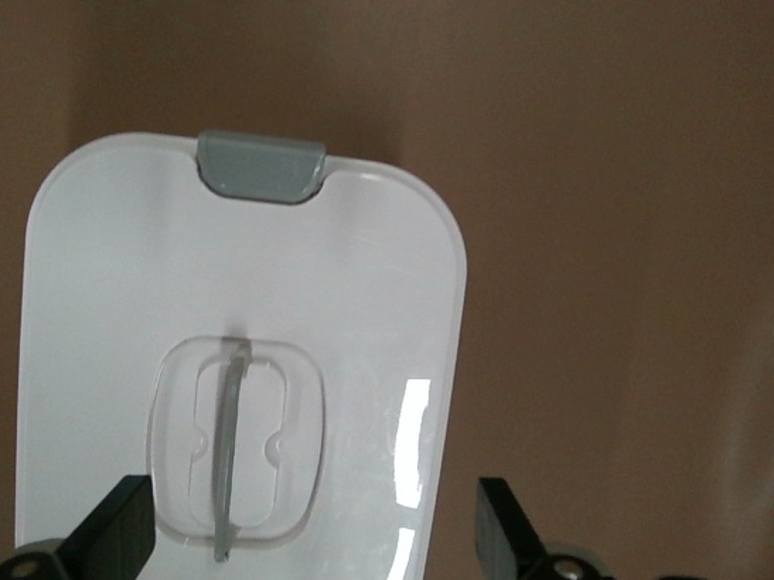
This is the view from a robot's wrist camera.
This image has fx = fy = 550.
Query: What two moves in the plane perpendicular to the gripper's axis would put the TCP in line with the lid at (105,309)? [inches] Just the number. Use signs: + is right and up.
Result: (-4.6, 1.8)
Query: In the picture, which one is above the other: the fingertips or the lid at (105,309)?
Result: the lid at (105,309)
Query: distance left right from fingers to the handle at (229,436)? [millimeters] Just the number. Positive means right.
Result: -56
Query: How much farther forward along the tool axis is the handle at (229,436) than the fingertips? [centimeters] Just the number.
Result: 13.5
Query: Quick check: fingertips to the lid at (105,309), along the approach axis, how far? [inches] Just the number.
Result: 4.9
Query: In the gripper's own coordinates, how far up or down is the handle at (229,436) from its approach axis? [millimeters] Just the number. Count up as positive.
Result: -24
